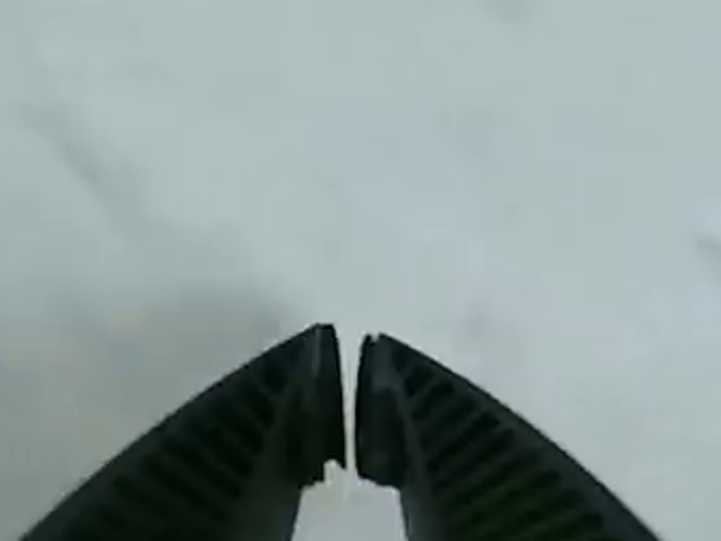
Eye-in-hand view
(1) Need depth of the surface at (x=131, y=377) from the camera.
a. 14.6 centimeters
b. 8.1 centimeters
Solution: a.
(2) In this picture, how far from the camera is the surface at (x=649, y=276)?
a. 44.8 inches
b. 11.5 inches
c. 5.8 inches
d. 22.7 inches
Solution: c.
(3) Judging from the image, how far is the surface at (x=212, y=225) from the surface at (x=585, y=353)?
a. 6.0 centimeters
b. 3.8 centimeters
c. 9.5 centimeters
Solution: a.
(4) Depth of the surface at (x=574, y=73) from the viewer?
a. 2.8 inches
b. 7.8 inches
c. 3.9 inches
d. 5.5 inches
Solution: d.
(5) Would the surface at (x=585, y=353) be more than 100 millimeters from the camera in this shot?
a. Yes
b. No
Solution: a.
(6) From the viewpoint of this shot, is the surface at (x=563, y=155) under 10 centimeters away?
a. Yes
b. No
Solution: b.
